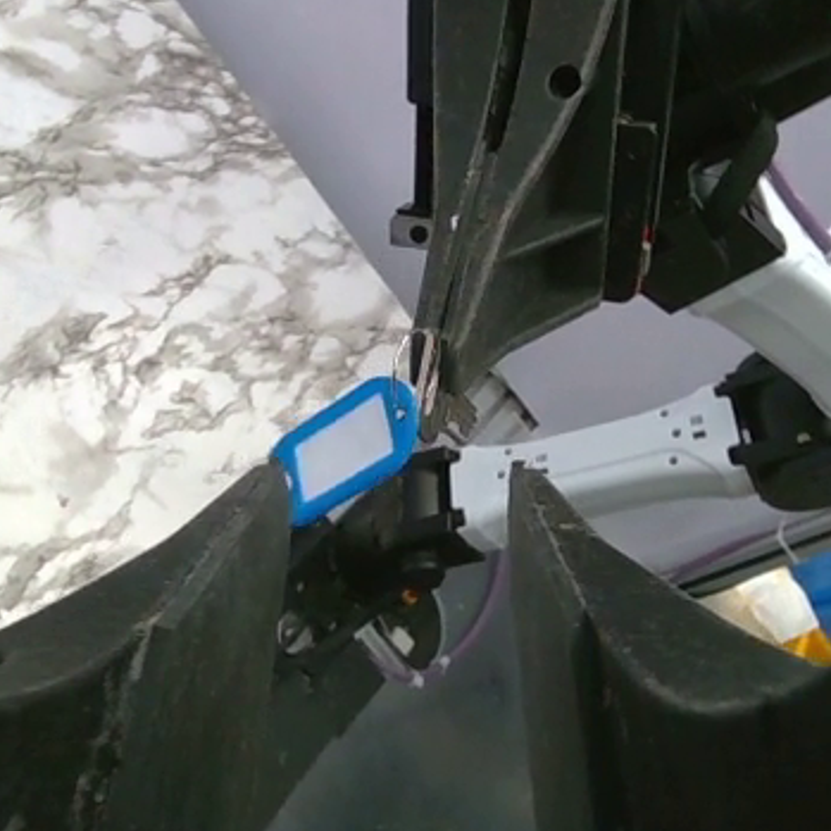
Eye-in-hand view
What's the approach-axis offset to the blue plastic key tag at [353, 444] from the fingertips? ~1.5 inches
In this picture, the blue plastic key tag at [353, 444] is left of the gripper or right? left
